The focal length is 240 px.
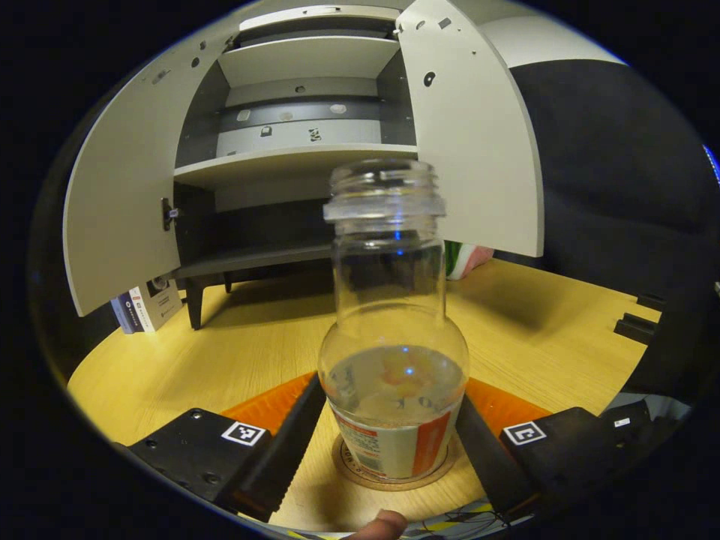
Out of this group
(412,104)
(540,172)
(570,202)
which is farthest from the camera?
(570,202)

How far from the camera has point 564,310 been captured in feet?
1.007

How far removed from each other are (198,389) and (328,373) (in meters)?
0.253

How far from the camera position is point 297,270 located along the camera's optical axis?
667mm

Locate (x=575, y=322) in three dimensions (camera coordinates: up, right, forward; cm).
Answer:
(-9.8, 34.6, 26.1)

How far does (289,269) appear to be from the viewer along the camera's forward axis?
66.2cm

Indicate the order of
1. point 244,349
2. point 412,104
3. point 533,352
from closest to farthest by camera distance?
point 533,352, point 244,349, point 412,104

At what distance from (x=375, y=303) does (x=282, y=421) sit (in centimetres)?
7.6

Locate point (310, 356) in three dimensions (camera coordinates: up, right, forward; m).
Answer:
(-0.128, -0.067, 0.293)

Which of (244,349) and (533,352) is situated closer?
(533,352)

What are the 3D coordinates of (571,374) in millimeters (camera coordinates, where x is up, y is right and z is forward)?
(-137, 238, 166)

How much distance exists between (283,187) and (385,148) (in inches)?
12.48

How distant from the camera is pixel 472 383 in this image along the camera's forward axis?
11.2cm

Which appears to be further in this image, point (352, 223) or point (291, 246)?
point (291, 246)

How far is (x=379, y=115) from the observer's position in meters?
0.581

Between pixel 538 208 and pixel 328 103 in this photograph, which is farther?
pixel 328 103

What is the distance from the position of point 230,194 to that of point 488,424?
695 millimetres

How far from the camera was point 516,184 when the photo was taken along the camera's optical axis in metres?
0.195

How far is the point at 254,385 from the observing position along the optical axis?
232mm

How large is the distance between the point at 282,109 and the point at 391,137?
34.9 centimetres

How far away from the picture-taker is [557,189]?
2.189 ft

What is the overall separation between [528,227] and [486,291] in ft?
0.945

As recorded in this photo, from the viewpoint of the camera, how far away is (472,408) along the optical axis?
0.089 meters
